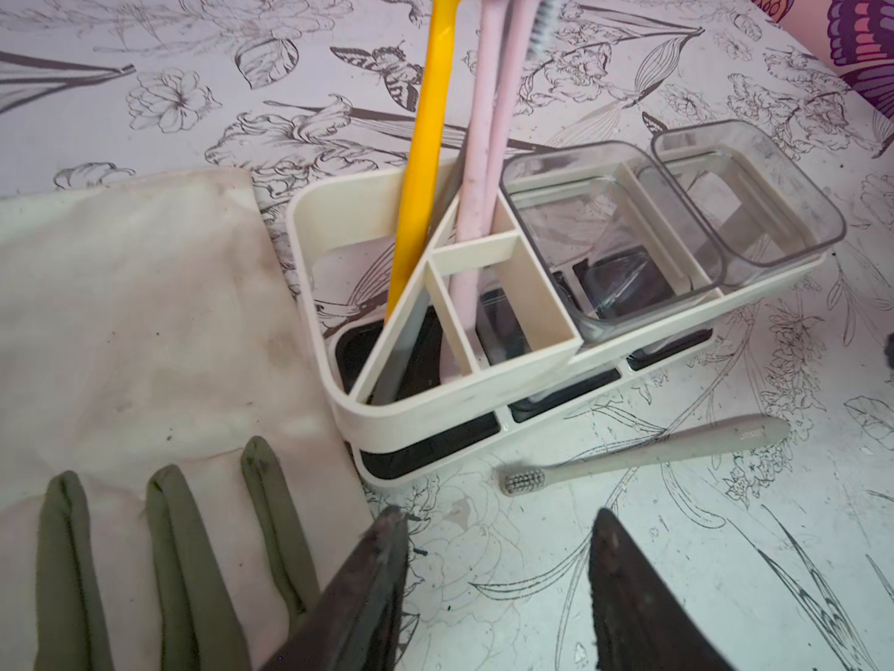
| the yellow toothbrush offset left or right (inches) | left: 1.2 |
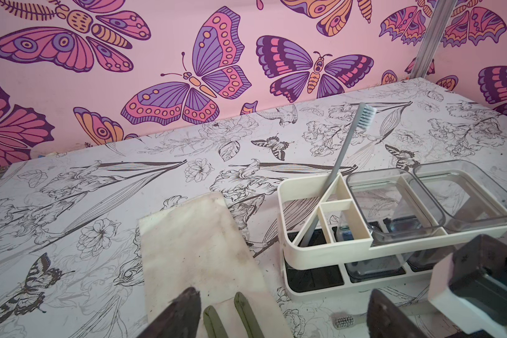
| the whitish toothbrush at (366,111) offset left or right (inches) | right: 3.0 |
